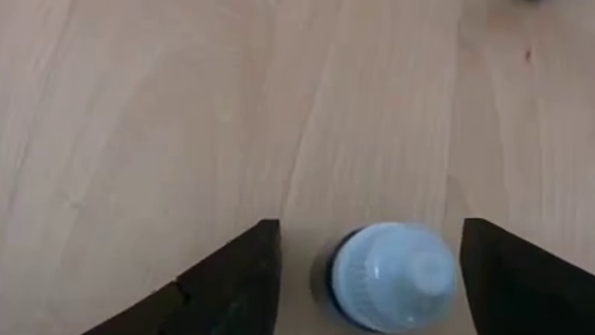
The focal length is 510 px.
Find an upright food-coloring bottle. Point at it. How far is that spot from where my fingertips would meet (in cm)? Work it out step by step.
Where the fingertips would meet: at (356, 243), depth ≈ 11.0 cm
Upright food-coloring bottle: at (387, 278), depth ≈ 7.3 cm
Forward = object depth - fingertip depth = 7.3 - 11.0 = -3.7 cm
Right of the fingertips ≈ 0.1 cm
Down from the fingertips ≈ -0.1 cm
Total distance = √(forward² + right² + down²) = √((-3.7)² + 0.1² + (-0.1)²) = 3.7 cm
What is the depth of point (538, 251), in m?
0.09
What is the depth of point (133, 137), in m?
0.11
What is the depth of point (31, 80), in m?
0.11
